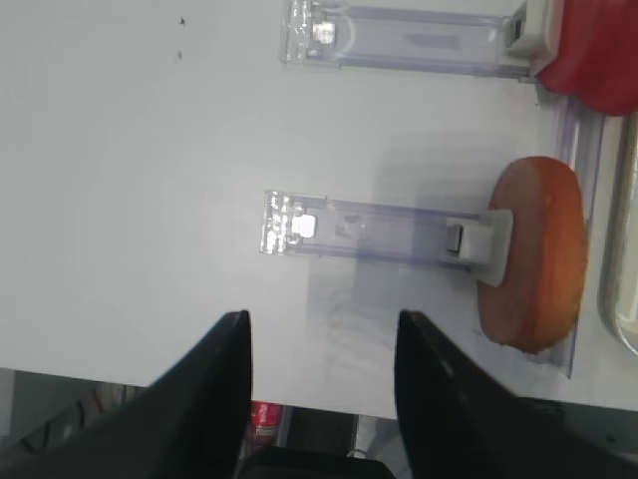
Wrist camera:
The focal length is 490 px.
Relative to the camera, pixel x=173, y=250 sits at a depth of 300 mm.
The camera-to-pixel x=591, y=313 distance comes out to 286 mm.
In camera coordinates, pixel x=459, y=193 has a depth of 289 mm.
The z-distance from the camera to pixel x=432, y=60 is 288 mm.
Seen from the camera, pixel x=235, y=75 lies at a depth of 296 mm.
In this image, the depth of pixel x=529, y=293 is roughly 199 mm.
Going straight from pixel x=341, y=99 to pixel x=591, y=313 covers 193 mm.
